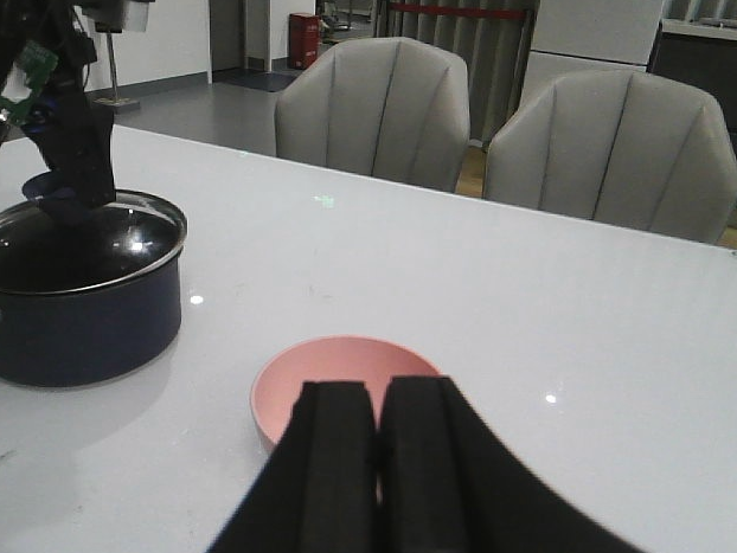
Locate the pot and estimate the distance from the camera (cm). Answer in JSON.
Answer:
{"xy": [84, 326], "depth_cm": 43.0}

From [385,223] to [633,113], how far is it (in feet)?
2.411

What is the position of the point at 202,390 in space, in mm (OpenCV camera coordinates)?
(-133, 91, 468)

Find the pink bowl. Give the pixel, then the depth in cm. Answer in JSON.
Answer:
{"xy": [333, 370], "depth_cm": 44.5}

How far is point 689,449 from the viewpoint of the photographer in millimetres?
459

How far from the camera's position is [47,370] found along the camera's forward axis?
0.441 meters

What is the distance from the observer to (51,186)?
453mm

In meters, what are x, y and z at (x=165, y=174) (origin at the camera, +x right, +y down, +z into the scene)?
(-0.315, -0.158, 0.903)

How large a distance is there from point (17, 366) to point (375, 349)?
268 mm

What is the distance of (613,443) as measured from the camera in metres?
0.458

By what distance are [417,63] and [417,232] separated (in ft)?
2.486

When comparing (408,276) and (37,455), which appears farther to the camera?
(408,276)

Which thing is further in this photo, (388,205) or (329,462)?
(388,205)

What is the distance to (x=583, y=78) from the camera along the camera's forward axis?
125.8cm

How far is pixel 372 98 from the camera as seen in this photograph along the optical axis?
1.440 meters

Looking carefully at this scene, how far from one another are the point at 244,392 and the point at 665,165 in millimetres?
1059

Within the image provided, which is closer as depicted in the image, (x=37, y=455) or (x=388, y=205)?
(x=37, y=455)

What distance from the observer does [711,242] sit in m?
1.122

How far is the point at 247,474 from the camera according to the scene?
1.309 feet
